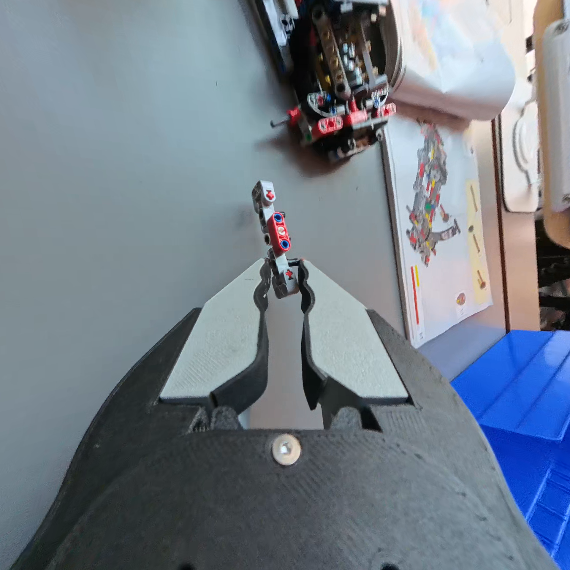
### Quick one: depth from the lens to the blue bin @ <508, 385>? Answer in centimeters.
26 cm

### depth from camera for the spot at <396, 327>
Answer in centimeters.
25 cm

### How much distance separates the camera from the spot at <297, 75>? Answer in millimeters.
168 mm

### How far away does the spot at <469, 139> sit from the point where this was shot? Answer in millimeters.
311 mm

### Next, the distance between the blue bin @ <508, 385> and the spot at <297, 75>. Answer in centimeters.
37 cm

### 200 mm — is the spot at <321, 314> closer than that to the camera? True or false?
true

